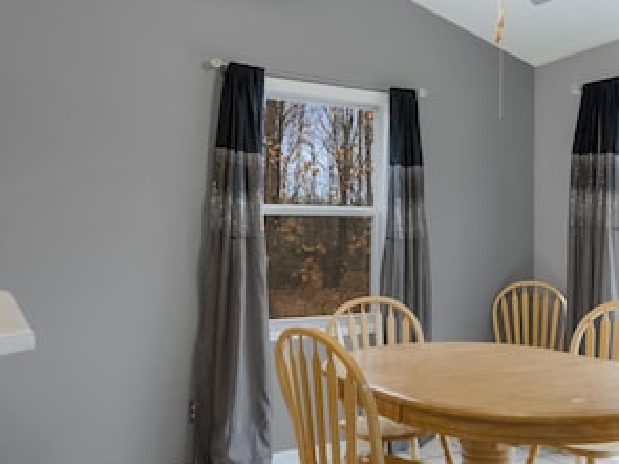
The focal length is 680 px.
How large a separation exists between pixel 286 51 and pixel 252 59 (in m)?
0.20

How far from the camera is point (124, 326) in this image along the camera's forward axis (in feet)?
11.5

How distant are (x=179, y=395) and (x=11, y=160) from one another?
4.41ft

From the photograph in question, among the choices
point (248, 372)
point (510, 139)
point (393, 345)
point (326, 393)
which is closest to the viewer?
point (326, 393)

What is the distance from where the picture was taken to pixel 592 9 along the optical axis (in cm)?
360

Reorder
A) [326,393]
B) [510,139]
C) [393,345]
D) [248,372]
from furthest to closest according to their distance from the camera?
1. [510,139]
2. [248,372]
3. [393,345]
4. [326,393]

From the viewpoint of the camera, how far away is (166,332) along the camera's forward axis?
141 inches

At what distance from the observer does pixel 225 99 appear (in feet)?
11.9

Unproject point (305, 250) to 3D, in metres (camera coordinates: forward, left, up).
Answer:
(3.97, 0.01, -0.11)

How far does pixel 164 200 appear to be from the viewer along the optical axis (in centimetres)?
357

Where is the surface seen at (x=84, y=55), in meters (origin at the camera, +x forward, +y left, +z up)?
(3.44, 1.01, 0.82)

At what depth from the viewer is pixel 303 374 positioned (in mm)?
2038

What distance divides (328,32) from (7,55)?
5.19 feet

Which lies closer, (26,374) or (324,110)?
(26,374)

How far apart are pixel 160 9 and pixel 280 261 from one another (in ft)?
4.65

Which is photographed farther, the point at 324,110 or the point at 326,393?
the point at 324,110

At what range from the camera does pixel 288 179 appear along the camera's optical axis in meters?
3.96

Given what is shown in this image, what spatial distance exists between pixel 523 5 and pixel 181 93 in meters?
1.96

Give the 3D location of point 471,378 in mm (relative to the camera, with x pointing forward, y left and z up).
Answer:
(2241, -552, -501)

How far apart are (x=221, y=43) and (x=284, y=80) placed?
1.23ft

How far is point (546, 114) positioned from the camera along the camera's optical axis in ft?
14.4

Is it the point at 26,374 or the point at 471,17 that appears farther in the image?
the point at 471,17

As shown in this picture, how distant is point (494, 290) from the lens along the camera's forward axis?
4.32 m
